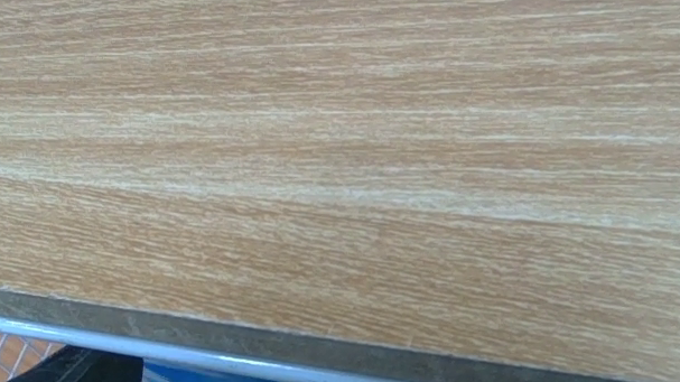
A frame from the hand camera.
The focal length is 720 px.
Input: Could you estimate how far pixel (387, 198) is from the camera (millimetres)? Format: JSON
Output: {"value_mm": 92}
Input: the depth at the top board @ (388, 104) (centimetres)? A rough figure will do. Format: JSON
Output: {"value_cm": 10}
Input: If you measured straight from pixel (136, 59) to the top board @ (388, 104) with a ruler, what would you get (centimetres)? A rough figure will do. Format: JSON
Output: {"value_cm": 4}
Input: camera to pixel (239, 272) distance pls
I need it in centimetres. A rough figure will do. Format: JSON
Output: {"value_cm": 9}
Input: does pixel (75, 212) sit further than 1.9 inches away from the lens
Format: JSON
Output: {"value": true}
